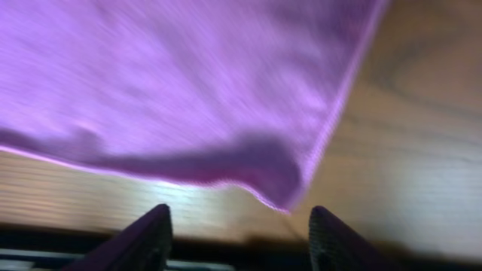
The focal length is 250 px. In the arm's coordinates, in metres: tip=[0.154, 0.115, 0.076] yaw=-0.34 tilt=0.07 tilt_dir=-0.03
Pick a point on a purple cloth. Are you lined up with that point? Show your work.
Purple cloth: pixel (179, 91)
Where the gripper would land: (231, 132)
Error right in the image ~ -0.034 m
Error up in the image ~ 0.031 m
Image right, in the arm's axes = (cos(yaw), sin(yaw)) = (cos(-0.34), sin(-0.34)) = (0.943, -0.333)
Image up, in the arm's axes = (-sin(yaw), cos(yaw)) = (0.333, 0.943)
Move = error right * image right + error up * image up = -0.034 * (0.943, -0.333) + 0.031 * (0.333, 0.943) = (-0.022, 0.041) m
New position = tip + move = (0.154, 0.115) + (-0.022, 0.041) = (0.132, 0.156) m
Distance to move = sqrt((-0.022)**2 + 0.041**2) = 0.047 m
Lined up (within 0.02 m)? 0.047 >= 0.02, so no
